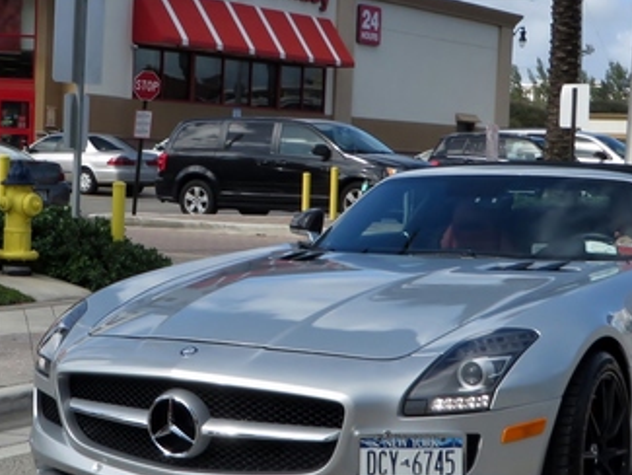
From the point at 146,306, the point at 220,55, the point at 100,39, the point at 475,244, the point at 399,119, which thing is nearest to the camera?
the point at 146,306

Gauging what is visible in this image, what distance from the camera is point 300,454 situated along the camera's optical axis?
4.41 metres

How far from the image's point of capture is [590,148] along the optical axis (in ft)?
94.7

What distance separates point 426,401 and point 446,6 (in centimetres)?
5188

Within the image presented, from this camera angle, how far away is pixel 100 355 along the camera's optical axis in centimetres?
477

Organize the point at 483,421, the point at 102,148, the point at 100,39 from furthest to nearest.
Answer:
the point at 102,148
the point at 100,39
the point at 483,421

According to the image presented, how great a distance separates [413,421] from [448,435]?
0.12m

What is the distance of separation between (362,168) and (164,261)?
33.2 ft

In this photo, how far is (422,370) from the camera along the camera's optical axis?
4.43 metres

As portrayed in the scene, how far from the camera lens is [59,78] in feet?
35.8

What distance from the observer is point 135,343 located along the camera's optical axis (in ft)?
15.7

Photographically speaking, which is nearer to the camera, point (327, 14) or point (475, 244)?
point (475, 244)

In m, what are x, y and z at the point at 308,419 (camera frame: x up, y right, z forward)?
(-0.58, -0.03, 4.42)

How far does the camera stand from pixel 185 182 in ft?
78.0

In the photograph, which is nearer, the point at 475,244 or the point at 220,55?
the point at 475,244

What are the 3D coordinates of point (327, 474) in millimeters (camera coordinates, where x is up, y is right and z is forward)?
(-736, 35, 4349)

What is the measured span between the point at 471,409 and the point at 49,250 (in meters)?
8.22

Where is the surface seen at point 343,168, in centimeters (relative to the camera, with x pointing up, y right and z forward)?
(113, 44, 2261)

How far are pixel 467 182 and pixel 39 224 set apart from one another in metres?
6.55

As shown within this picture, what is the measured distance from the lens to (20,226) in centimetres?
1169

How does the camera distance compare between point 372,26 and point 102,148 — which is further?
point 372,26

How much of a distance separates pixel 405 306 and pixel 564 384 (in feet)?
2.05

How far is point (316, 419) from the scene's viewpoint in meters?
4.41
